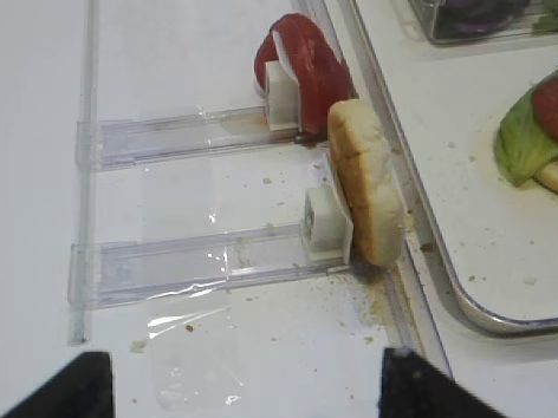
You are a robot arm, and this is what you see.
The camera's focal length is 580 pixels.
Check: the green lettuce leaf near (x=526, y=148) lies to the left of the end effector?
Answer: no
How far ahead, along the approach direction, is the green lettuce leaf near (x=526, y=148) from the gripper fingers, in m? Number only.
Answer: 0.236
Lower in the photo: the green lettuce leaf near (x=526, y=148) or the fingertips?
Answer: the fingertips
